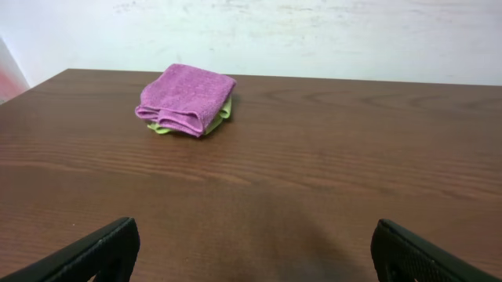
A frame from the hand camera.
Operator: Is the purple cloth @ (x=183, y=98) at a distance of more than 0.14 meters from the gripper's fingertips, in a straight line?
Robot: Yes
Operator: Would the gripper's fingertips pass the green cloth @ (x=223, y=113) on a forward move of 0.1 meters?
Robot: No
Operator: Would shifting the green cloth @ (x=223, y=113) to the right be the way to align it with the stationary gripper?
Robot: Yes
